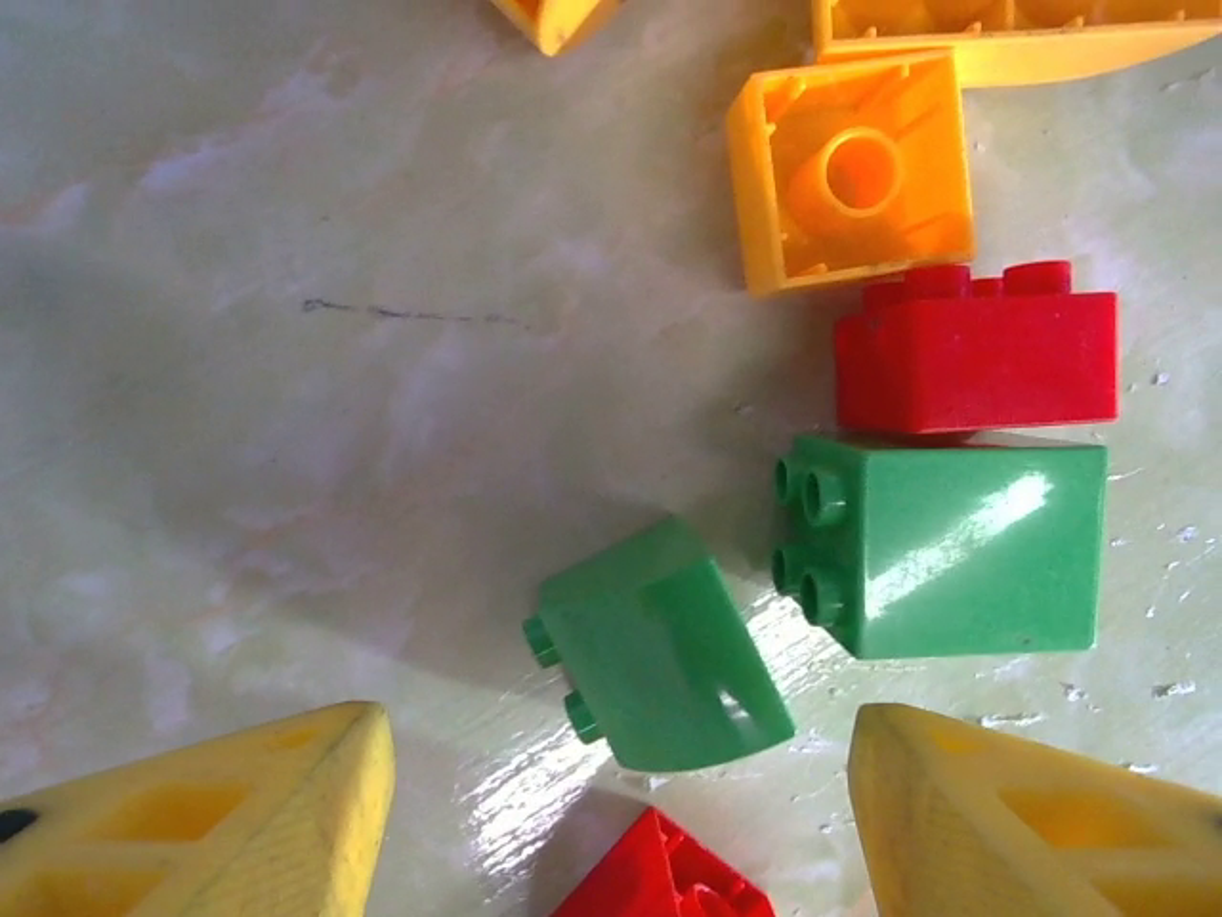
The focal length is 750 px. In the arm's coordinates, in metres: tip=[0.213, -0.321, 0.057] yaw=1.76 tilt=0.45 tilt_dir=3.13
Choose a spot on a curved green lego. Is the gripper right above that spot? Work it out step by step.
Curved green lego: at (659, 648)
Spot straight below the gripper: (607, 642)
Error right in the picture ≈ 0.008 m
Error up in the picture ≈ -0.001 m
Picture right, in the arm's axes = (cos(yaw), sin(yaw)) = (cos(1.76), sin(1.76)) = (-0.188, 0.982)
Picture up, in the arm's axes = (-sin(yaw), cos(yaw)) = (-0.982, -0.188)
Move = error right · picture right + error up · picture up = 0.008 · (-0.188, 0.982) + (-0.001) · (-0.982, -0.188) = (-0.001, 0.008) m
New position = tip + move = (0.213, -0.321) + (-0.001, 0.008) = (0.212, -0.313) m
Distance to move = √((-0.001)² + 0.008²) = 0.008 m
Lined up (within 0.02 m)? 0.008 < 0.02, so yes
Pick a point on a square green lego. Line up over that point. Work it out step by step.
Square green lego: at (948, 543)
Spot straight below the gripper: (607, 642)
Error right in the picture ≈ 0.050 m
Error up in the picture ≈ 0.016 m
Picture right, in the arm's axes = (cos(yaw), sin(yaw)) = (cos(1.76), sin(1.76)) = (-0.188, 0.982)
Picture up, in the arm's axes = (-sin(yaw), cos(yaw)) = (-0.982, -0.188)
Move = error right · picture right + error up · picture up = 0.050 · (-0.188, 0.982) + 0.016 · (-0.982, -0.188) = (-0.025, 0.046) m
New position = tip + move = (0.213, -0.321) + (-0.025, 0.046) = (0.188, -0.275) m
Distance to move = √((-0.025)² + 0.046²) = 0.052 m
Already lined up (within 0.02 m)? 0.052 ≥ 0.02, so no
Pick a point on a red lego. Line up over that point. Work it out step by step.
Red lego: at (659, 875)
Spot straight below the gripper: (607, 642)
Error right in the picture ≈ 0.010 m
Error up in the picture ≈ -0.044 m
Picture right, in the arm's axes = (cos(yaw), sin(yaw)) = (cos(1.76), sin(1.76)) = (-0.188, 0.982)
Picture up, in the arm's axes = (-sin(yaw), cos(yaw)) = (-0.982, -0.188)
Move = error right · picture right + error up · picture up = 0.010 · (-0.188, 0.982) + (-0.044) · (-0.982, -0.188) = (0.041, 0.018) m
New position = tip + move = (0.213, -0.321) + (0.041, 0.018) = (0.254, -0.303) m
Distance to move = √(0.041² + 0.018²) = 0.045 m
Already lined up (within 0.02 m)? 0.045 ≥ 0.02, so no
